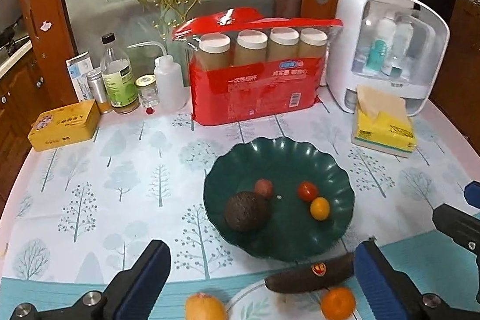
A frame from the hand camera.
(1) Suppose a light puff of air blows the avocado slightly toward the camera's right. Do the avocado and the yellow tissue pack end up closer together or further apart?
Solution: Closer together.
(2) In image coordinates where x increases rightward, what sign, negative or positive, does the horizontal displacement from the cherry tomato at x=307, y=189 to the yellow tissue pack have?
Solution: Positive.
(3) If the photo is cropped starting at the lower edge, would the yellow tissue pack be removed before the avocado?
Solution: No.
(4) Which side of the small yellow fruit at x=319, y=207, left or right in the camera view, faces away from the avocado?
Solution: Right.
